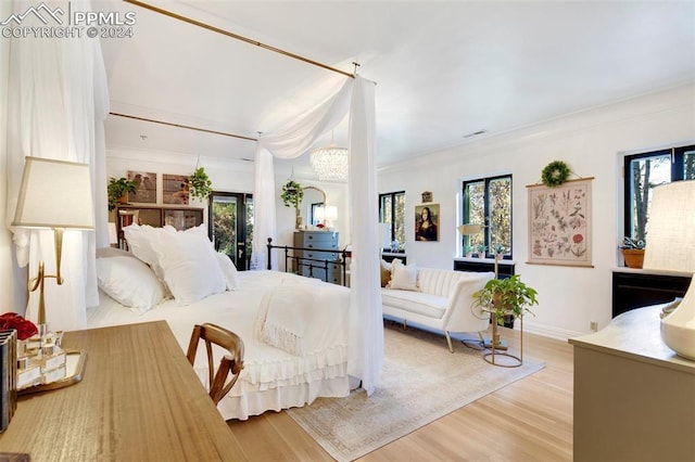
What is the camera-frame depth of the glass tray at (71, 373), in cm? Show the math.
Edge pixels: (24, 396), (82, 351)
Real span across the view ~ 21.6 cm
Span in pixels = sqrt((82 - 24)**2 + (396 - 351)**2) = 73 px
Focal length ~ 330 px
Depth = focal length * real span / span in pixels = 330 * 21.6 / 73 = 97.6 cm
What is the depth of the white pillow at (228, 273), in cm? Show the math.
Edge pixels: (222, 252), (234, 290)
Real span across the view ~ 36.0 cm
Span in pixels = sqrt((234 - 222)**2 + (290 - 252)**2) = 40 px
Depth = focal length * real span / span in pixels = 330 * 36.0 / 40 = 297.0 cm
